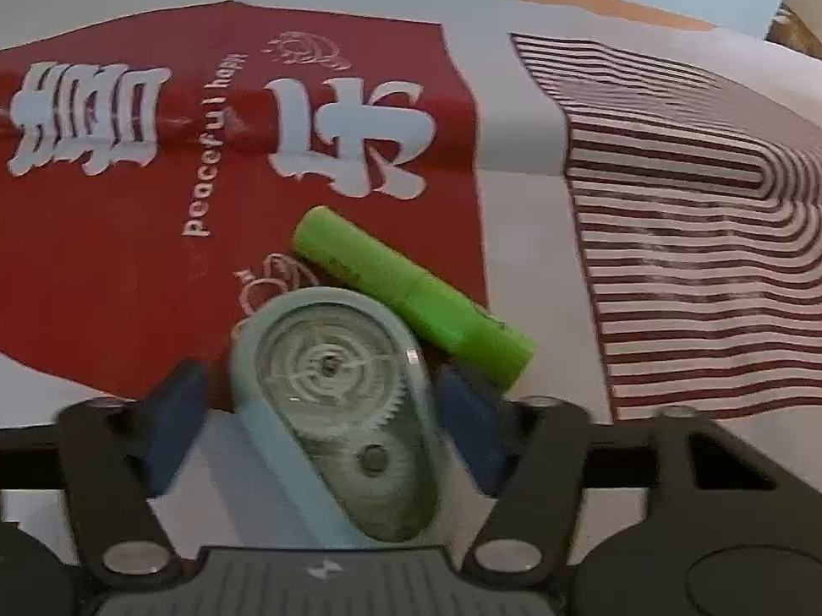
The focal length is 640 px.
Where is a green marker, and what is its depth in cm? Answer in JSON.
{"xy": [331, 242], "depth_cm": 19.4}
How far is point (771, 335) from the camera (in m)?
0.190
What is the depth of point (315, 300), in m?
0.168
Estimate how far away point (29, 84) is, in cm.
23.0
